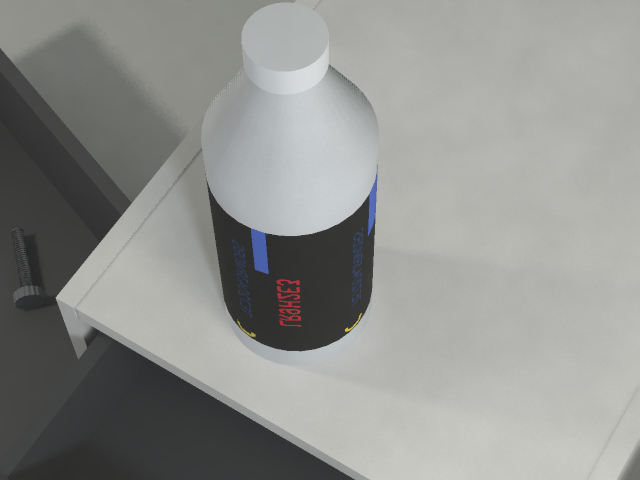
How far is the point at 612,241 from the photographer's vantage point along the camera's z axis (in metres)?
0.660

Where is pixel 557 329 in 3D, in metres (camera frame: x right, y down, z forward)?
(0.108, 0.041, 0.637)

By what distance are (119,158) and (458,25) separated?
0.521 meters

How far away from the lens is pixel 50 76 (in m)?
1.230

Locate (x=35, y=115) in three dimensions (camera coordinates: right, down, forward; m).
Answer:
(-0.216, -0.095, 1.069)

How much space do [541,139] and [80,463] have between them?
0.907 feet

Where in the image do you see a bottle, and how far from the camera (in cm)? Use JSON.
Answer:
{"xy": [292, 192], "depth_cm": 51.0}

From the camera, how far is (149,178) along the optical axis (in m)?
1.176

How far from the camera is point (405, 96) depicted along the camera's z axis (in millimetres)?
703

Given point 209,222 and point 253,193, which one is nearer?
point 253,193

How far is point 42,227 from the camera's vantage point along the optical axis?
3.770 ft

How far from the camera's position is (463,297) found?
0.646 m

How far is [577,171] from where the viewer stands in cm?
68.0

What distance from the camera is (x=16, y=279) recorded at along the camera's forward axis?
112.5cm

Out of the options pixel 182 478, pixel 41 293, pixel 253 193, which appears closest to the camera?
pixel 253 193

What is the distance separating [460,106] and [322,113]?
214 millimetres

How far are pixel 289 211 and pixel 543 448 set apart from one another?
0.572 feet

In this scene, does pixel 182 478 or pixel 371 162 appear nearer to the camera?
pixel 371 162
